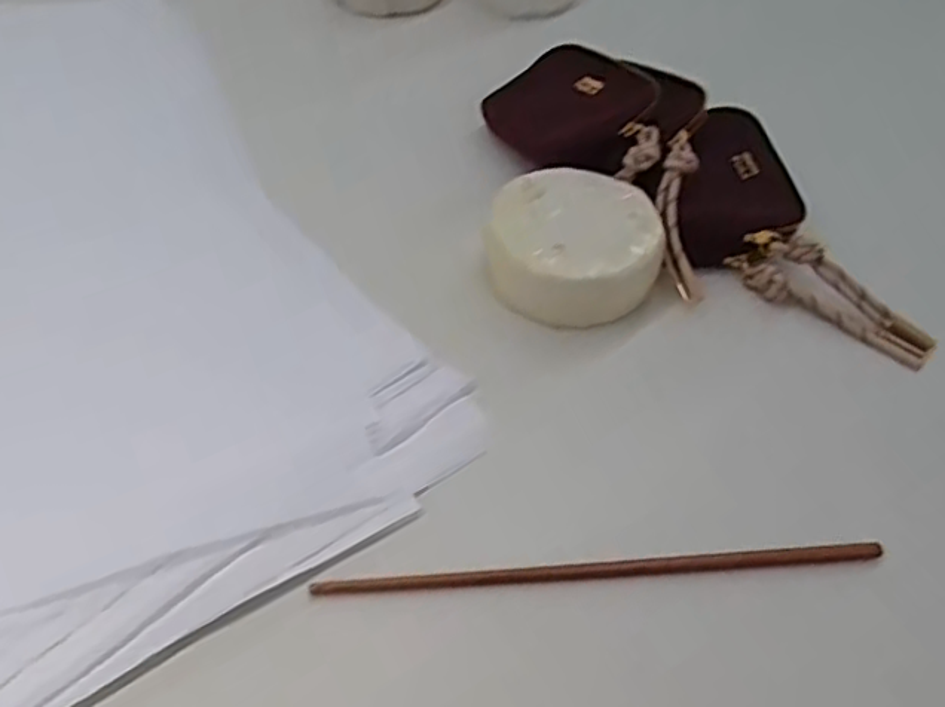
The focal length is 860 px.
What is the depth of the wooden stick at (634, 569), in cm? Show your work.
Edges: (310, 591), (884, 551)
Real span ≈ 24.7 cm
Span in the image = √((884 - 310)² + (591 - 551)²) = 575 px
Distance from the camera = focal length · real span / span in the image = 860 · 24.7 / 575 = 36.9 cm
